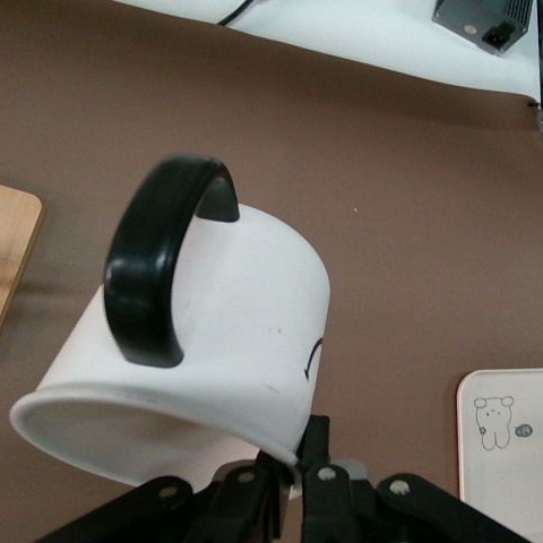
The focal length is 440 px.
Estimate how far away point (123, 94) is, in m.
0.450
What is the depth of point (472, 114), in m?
0.597
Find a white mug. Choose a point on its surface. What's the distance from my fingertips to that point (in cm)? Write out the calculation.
Where the fingertips would meet: at (299, 441), depth ≈ 16.4 cm
White mug: at (183, 372), depth ≈ 12.2 cm
Ahead = object depth - fingertip depth = 12.2 - 16.4 = -4.2 cm
Right of the fingertips ≈ -3.0 cm
Down from the fingertips ≈ -3.5 cm
Straight-line distance = √(ahead² + right² + down²) = √((-4.2)² + (-3.0)² + (-3.5)²) = 6.2 cm
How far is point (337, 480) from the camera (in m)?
0.115
